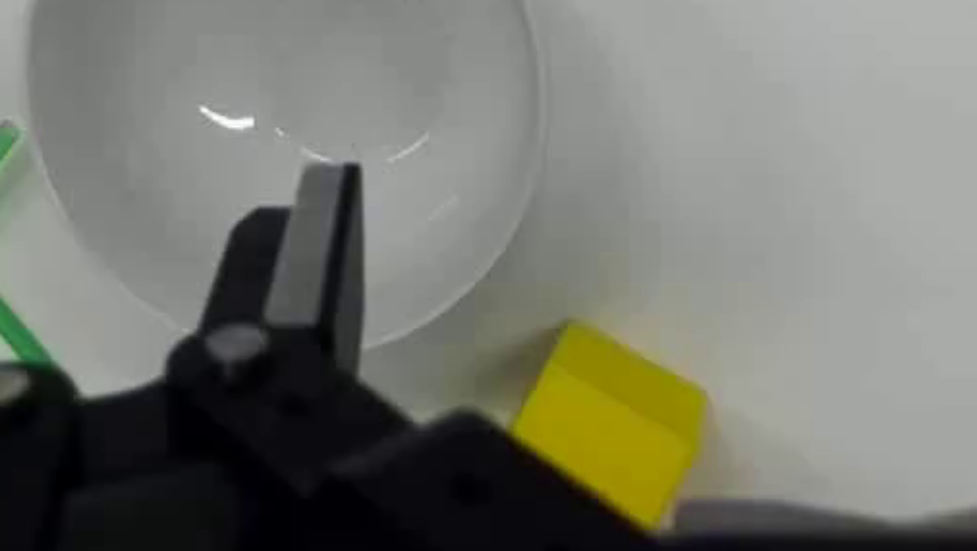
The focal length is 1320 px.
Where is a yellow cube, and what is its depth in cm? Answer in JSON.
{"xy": [607, 422], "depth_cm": 38.6}
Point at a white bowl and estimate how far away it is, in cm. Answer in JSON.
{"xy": [282, 26], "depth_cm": 43.7}
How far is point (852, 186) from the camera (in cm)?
41.3
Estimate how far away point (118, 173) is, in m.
0.405
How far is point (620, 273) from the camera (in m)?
0.431
